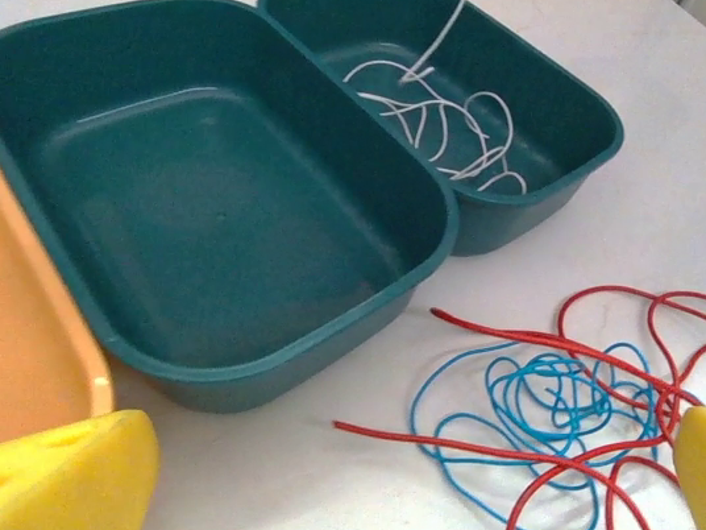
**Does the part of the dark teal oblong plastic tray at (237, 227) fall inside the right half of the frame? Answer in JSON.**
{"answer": "no"}

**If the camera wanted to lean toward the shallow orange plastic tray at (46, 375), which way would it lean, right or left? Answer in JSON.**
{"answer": "left"}

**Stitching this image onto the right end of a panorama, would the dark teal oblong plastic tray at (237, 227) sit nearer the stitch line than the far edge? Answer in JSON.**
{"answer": "yes"}

